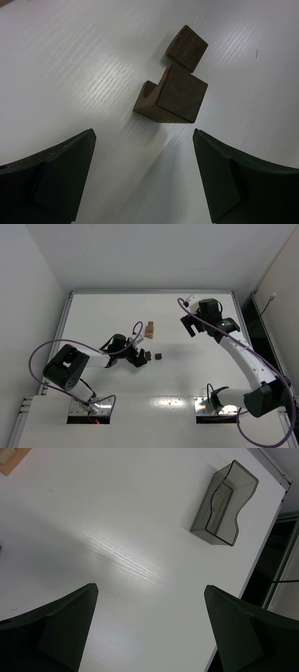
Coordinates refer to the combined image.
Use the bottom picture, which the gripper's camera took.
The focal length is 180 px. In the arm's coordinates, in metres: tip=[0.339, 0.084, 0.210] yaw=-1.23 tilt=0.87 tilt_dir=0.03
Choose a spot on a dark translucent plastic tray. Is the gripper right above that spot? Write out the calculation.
Dark translucent plastic tray: pixel (225, 504)
Going straight down, the gripper lands at: (111, 568)
Gap right in the image ~ 0.277 m
Gap up in the image ~ 0.151 m
Image right, in the arm's axes = (cos(yaw), sin(yaw)) = (cos(-1.23), sin(-1.23)) = (0.334, -0.942)
Image up, in the arm's axes = (-sin(yaw), cos(yaw)) = (0.942, 0.334)
Move = gap right * image right + gap up * image up = 0.277 * (0.334, -0.942) + 0.151 * (0.942, 0.334) = (0.235, -0.210) m
Goal = tip + move = (0.339, 0.084) + (0.235, -0.210) = (0.574, -0.126) m
Length of the move = sqrt(0.235**2 + (-0.210)**2) = 0.315 m
Lined up (within 0.02 m)? 0.315 >= 0.02, so no
